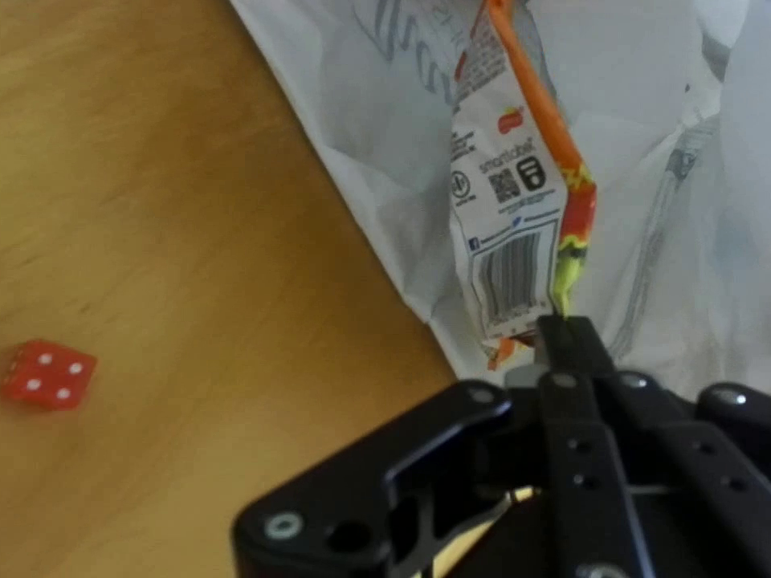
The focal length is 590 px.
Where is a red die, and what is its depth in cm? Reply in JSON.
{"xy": [48, 374], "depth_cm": 15.3}
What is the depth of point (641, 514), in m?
0.090
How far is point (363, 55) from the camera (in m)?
0.266
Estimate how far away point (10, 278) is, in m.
0.159
